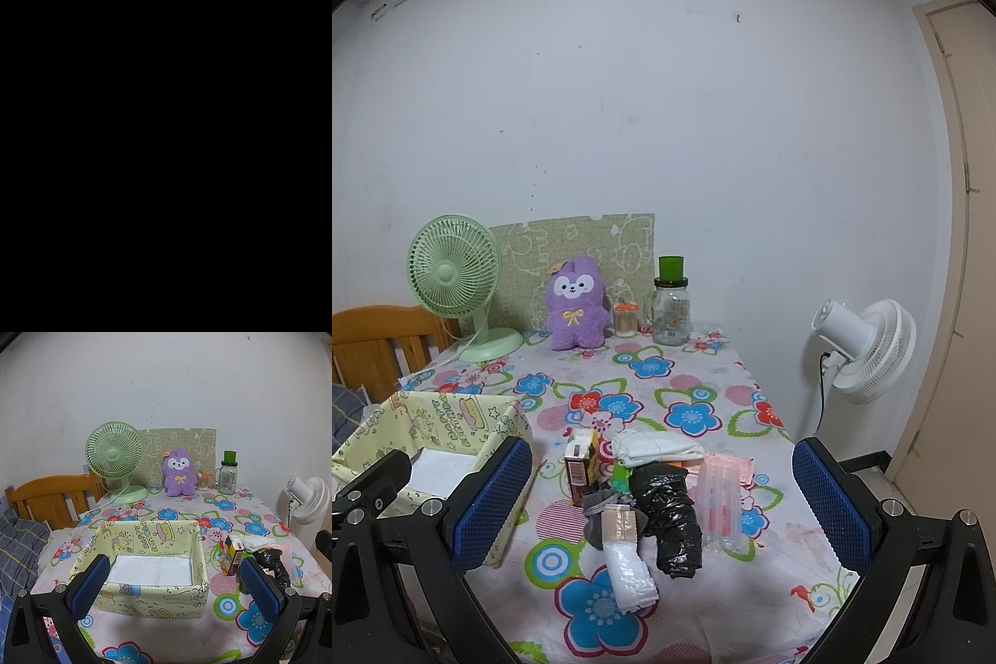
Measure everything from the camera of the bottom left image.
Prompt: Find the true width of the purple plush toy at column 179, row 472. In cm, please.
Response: 11.9 cm or so.

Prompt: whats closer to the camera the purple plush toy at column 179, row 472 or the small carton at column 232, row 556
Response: The small carton is closer to the camera.

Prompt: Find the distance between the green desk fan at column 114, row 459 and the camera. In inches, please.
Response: Its depth is about 19.2 in.

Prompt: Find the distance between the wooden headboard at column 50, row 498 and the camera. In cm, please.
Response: The depth is 73.5 cm.

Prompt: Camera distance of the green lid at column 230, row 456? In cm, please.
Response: About 58.7 cm.

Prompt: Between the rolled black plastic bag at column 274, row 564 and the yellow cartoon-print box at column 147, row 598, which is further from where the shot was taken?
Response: The rolled black plastic bag.

